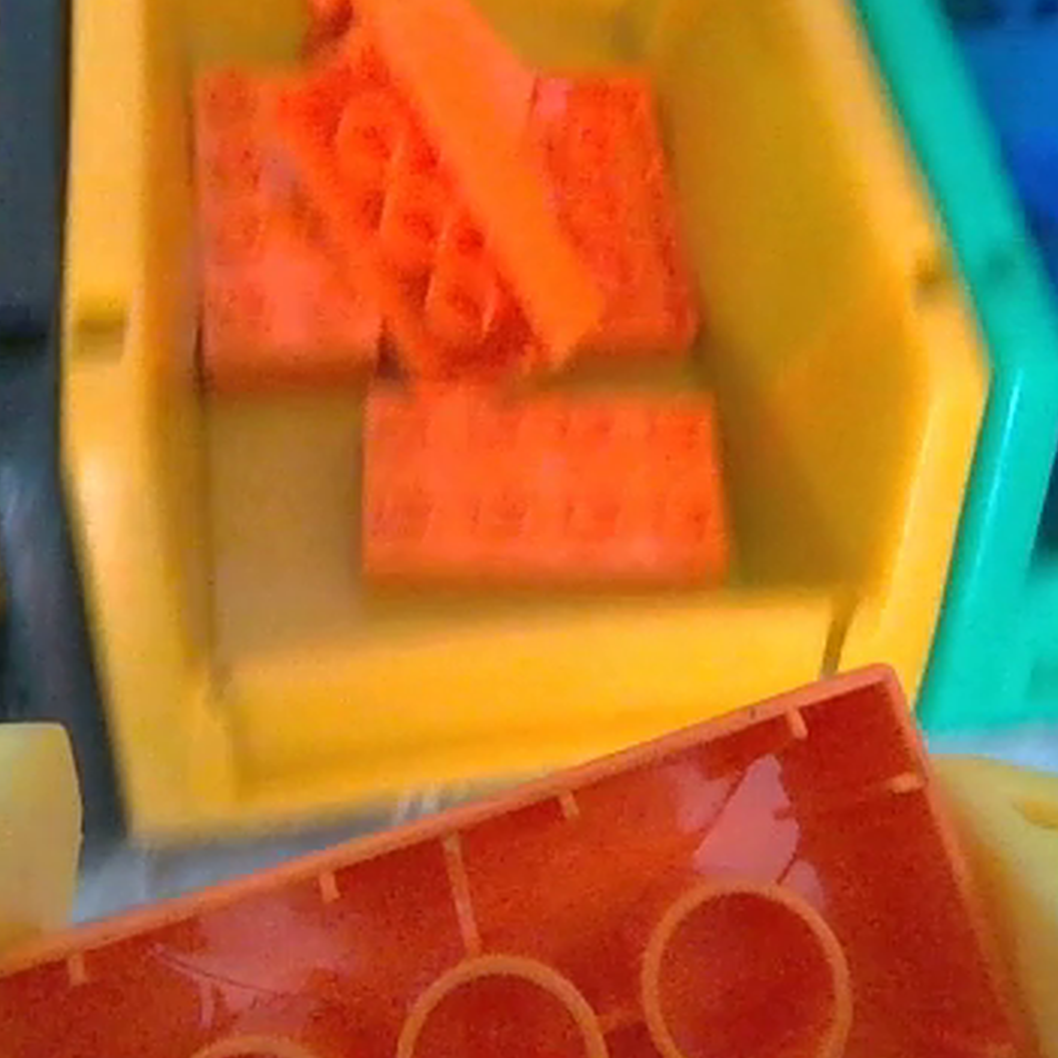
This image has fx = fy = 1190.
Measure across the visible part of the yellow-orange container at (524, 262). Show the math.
True span ≈ 12.0 cm
Endpoints: (67, 262), (950, 262)
Apparent span = 950 − 67 = 883 px
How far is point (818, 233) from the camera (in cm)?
18.1
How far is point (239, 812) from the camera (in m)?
0.17
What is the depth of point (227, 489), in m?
0.22
